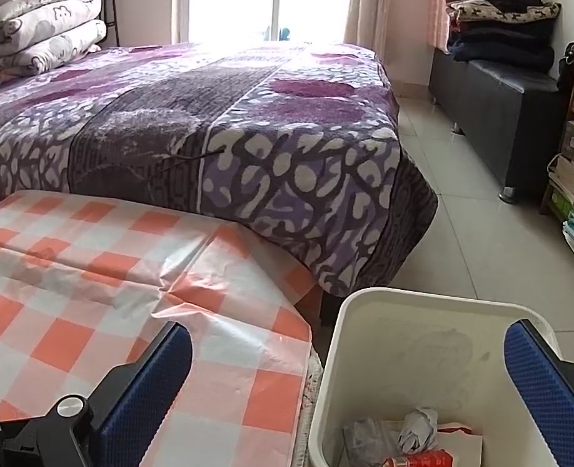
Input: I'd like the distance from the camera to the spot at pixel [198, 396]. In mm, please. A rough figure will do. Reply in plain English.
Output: In camera coordinates, the spot at pixel [198, 396] has a depth of 285 mm.
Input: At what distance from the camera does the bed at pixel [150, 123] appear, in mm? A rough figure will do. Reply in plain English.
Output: Looking through the camera, the bed at pixel [150, 123] is about 587 mm away.
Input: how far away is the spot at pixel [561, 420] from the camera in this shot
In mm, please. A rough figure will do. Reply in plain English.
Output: The range from the camera to the spot at pixel [561, 420] is 63 mm.
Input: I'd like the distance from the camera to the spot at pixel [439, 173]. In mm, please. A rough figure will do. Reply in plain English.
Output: Measured from the camera, the spot at pixel [439, 173] is 1296 mm away.
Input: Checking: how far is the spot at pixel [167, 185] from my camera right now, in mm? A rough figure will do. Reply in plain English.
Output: The spot at pixel [167, 185] appears at a camera distance of 556 mm.
